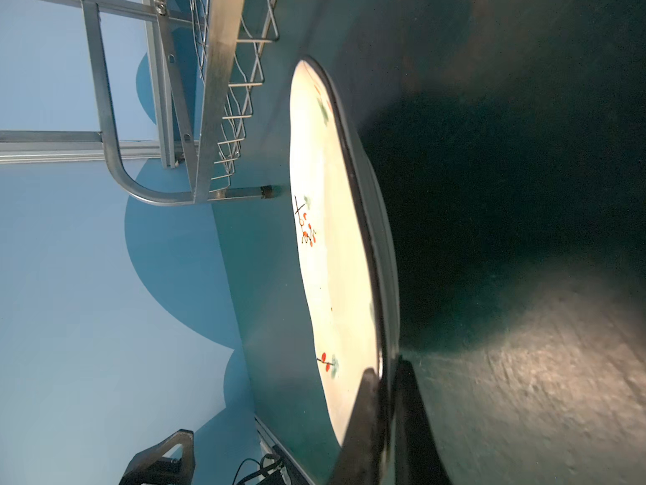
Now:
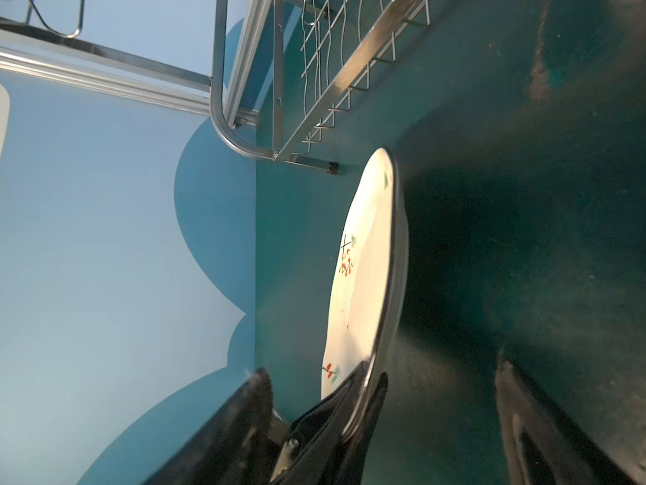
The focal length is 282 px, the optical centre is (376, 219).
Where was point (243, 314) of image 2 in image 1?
[230, 350]
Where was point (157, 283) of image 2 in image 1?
[131, 346]
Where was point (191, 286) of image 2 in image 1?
[169, 337]
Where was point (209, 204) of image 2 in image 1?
[168, 249]
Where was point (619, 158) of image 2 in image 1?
[490, 144]
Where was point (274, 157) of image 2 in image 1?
[193, 197]
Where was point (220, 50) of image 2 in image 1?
[105, 99]
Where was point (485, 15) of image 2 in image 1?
[351, 7]
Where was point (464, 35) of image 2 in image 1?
[339, 32]
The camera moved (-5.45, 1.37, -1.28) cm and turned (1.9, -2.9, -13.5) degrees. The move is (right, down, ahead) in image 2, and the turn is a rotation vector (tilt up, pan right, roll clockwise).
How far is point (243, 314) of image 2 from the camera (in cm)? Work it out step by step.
Match in image 1: (230, 350)
Lens distortion: small, but non-square pixels can throw off triangulation
Estimated depth ≈ 79.9 cm
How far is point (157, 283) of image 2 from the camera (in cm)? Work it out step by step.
Match in image 1: (131, 346)
Lens distortion: small, but non-square pixels can throw off triangulation
Estimated depth ≈ 71.1 cm
